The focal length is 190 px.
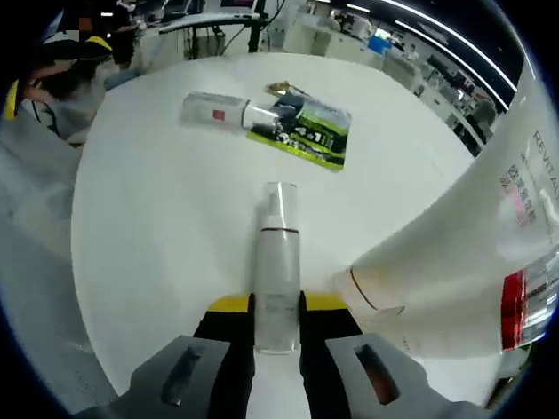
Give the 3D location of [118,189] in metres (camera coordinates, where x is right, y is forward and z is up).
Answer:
(-0.172, 0.146, 0.022)

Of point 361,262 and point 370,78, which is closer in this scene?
point 361,262

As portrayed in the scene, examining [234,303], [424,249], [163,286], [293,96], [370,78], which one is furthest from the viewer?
[370,78]

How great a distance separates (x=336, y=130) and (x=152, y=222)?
25.3 cm

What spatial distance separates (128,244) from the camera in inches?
4.90

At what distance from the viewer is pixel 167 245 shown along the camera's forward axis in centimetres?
13.3

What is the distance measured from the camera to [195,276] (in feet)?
0.41

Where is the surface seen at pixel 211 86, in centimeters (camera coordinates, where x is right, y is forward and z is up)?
(-12.2, 26.8, 22.0)

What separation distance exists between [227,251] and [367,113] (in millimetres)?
357

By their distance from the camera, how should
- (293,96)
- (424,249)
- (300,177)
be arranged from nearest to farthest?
(424,249) < (300,177) < (293,96)

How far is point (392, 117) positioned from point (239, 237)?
0.42 meters

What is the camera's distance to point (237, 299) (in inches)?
3.75

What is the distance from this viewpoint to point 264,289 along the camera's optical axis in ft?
0.35

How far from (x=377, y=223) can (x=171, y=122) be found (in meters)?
0.28

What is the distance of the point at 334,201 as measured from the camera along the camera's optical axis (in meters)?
0.18

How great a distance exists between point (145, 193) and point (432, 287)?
0.749 feet

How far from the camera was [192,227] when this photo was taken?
0.476ft

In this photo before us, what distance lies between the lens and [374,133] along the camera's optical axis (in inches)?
10.73

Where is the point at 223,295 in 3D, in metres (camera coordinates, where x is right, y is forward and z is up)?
(-0.041, 0.124, -0.063)

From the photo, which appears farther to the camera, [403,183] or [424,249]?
[403,183]

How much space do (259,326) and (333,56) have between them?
305.6 cm

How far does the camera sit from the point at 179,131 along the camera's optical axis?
0.650ft

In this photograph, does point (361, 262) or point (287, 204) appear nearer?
point (361, 262)
